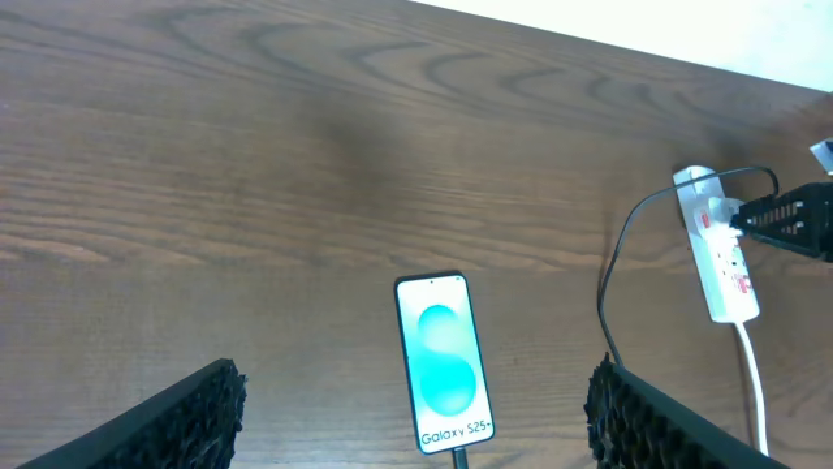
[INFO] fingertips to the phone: 31.7 cm
